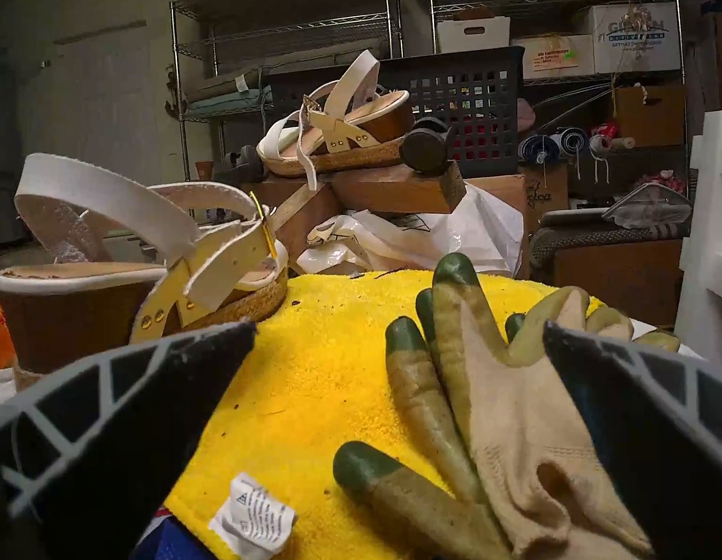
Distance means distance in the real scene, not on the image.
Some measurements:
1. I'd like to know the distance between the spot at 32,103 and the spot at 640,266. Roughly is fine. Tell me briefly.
~401 cm
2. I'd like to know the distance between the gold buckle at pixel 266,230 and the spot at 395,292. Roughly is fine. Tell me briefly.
~16 cm
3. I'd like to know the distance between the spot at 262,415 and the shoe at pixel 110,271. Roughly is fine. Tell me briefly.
~10 cm
